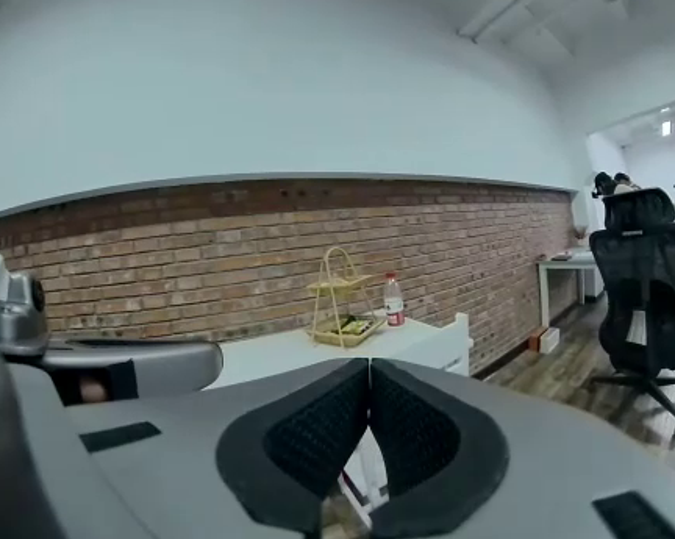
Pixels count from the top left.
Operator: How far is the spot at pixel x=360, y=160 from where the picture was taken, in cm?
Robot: It's about 102.3 cm away.
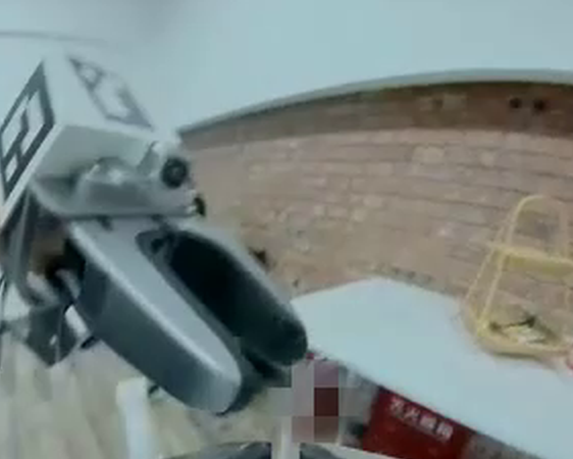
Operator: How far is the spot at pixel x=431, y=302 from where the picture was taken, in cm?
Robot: It's about 88.5 cm away.
